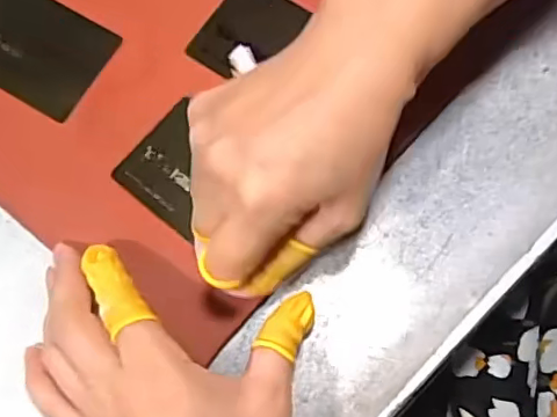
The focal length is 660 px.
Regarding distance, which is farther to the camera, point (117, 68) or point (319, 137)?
point (117, 68)

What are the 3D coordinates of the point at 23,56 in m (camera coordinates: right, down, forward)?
(-0.125, -0.074, 0.335)

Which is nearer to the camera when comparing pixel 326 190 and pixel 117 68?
pixel 326 190

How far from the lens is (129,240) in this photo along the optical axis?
30.2cm

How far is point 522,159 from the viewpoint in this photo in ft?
1.043

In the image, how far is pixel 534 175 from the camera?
31.4 cm

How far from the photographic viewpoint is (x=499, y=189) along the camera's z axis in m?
0.313

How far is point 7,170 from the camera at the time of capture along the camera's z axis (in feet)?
1.043

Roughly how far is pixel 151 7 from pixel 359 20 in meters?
0.139

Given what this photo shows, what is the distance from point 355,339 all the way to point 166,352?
3.49 inches

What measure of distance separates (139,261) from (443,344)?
14.2 cm

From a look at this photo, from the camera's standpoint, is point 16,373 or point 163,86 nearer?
point 16,373

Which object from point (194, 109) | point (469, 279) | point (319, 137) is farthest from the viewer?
point (469, 279)

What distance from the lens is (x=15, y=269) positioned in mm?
308

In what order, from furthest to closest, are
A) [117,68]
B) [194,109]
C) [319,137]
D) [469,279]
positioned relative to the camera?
1. [117,68]
2. [469,279]
3. [194,109]
4. [319,137]

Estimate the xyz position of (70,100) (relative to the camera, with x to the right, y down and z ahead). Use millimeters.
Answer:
(-100, -51, 326)

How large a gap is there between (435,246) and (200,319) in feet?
0.372

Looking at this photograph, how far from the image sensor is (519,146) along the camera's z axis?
0.320 meters

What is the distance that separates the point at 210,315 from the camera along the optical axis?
0.943 ft

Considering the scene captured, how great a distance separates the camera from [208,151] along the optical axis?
0.811 ft

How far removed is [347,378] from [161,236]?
10.6 cm

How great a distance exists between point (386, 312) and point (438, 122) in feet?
0.322

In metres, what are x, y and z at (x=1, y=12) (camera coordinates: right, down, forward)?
(-0.137, -0.096, 0.341)
